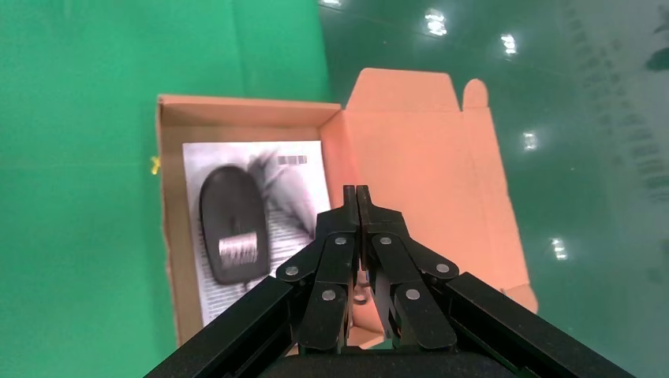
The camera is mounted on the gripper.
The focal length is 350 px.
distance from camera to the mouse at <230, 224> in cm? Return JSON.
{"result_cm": 32.0}
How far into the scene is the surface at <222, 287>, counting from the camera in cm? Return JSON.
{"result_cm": 31.6}
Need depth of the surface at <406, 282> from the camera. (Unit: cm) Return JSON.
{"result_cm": 9.4}
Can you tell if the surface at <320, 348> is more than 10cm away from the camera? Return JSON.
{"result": false}
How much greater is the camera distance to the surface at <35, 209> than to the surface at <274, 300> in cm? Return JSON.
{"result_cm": 18.4}
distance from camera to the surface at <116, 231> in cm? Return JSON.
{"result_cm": 29.7}
